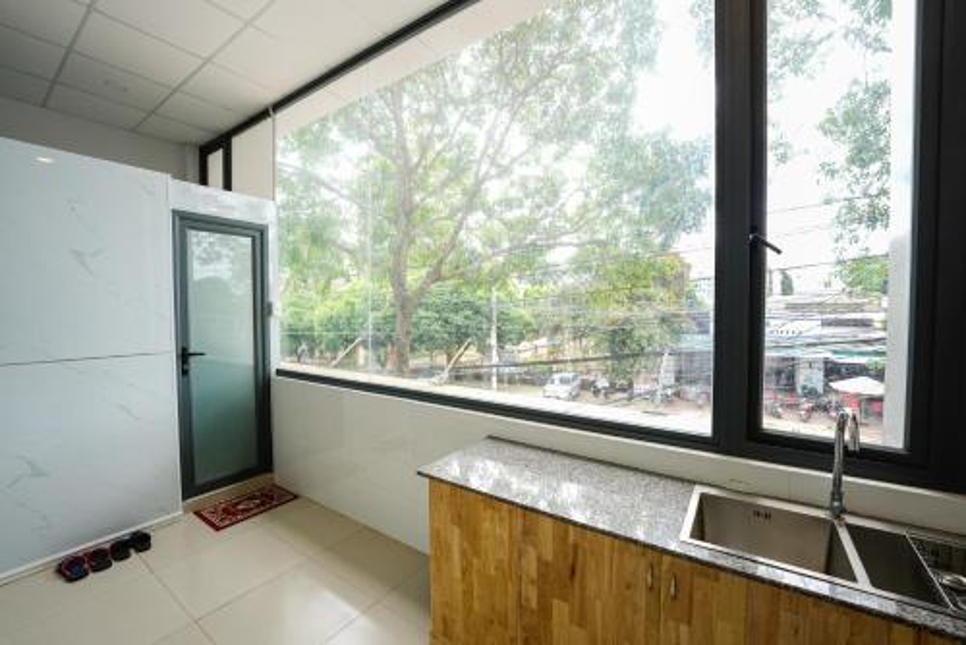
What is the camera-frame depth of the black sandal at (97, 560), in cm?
226.0
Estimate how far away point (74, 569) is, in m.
2.18
